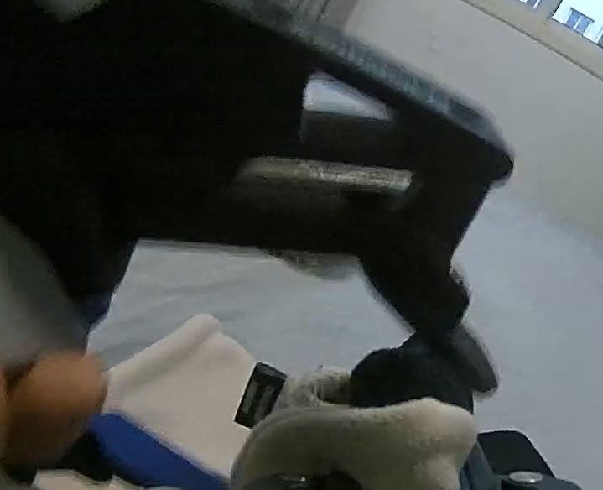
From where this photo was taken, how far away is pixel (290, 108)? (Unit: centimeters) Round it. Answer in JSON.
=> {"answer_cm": 11}
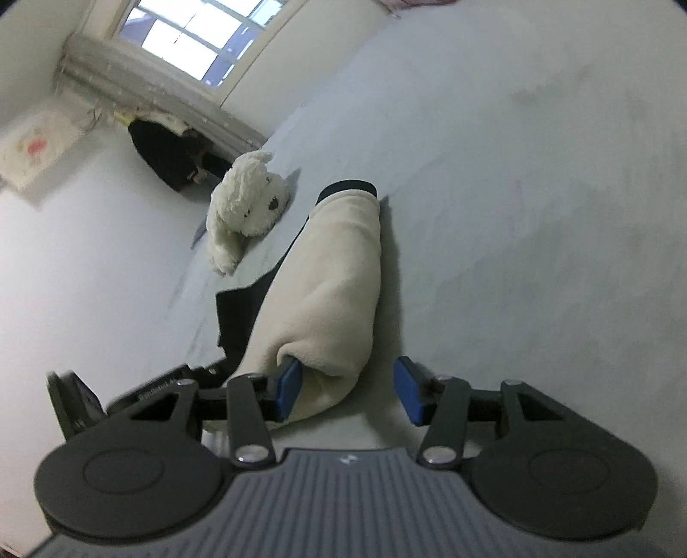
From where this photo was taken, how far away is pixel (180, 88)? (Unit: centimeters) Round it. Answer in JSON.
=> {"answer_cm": 196}
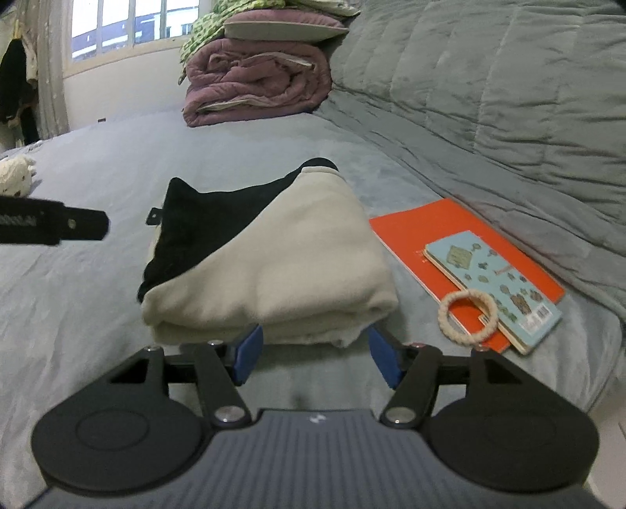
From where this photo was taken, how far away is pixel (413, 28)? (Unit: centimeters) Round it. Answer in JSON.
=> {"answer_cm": 50}
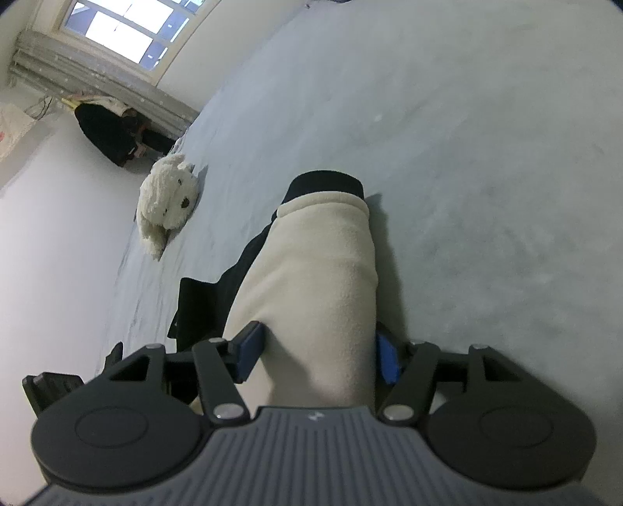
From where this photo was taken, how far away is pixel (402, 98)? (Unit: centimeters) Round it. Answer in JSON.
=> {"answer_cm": 21}
